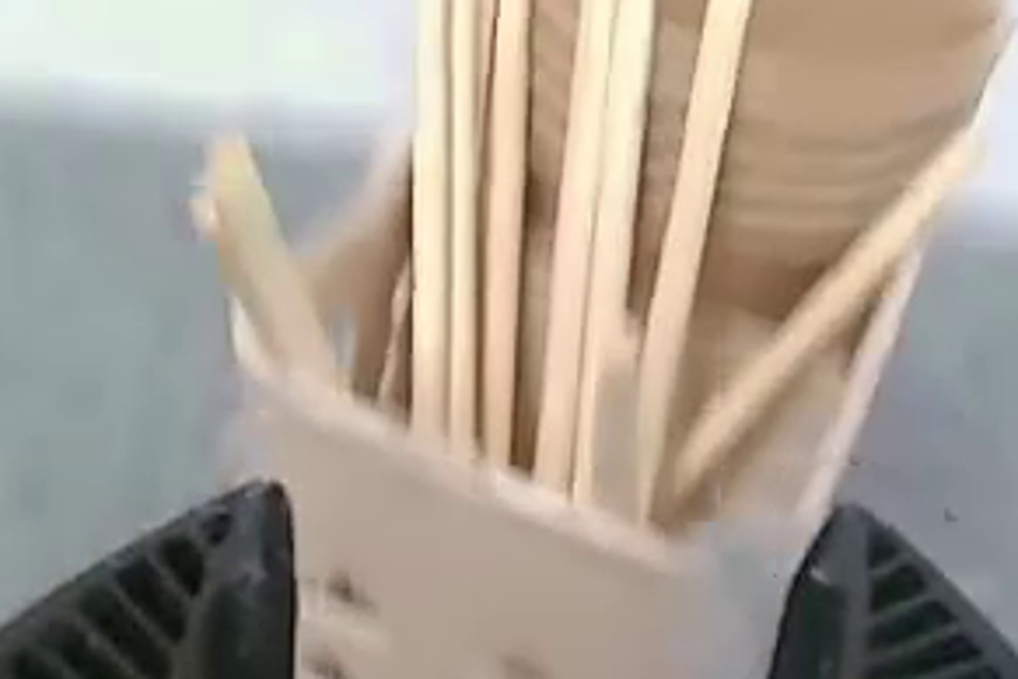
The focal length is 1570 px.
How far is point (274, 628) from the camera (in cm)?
12.0
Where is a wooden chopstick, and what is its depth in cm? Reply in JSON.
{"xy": [823, 313], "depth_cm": 23.2}
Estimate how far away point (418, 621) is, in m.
0.201
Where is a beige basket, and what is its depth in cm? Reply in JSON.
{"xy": [529, 670], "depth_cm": 19.5}
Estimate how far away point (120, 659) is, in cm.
10.5
